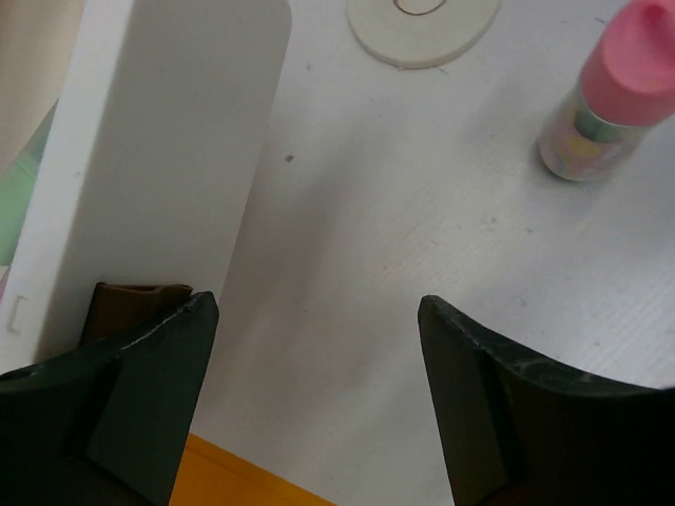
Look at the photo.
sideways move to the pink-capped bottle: Right by 11.7 cm
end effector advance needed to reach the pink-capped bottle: 6.5 cm
